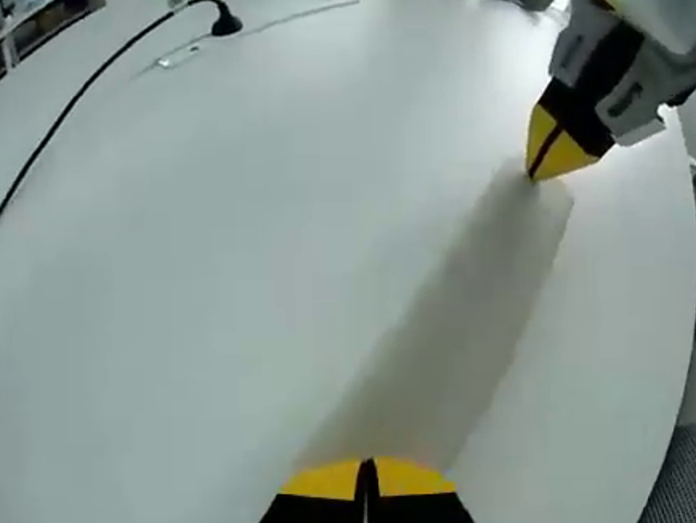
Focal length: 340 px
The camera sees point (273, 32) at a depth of 32.2 cm.
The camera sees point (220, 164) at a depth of 21.6 cm.
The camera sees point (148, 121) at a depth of 23.9 cm.
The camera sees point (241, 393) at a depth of 14.9 cm.
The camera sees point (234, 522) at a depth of 11.9 cm.
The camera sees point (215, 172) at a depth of 21.2 cm.
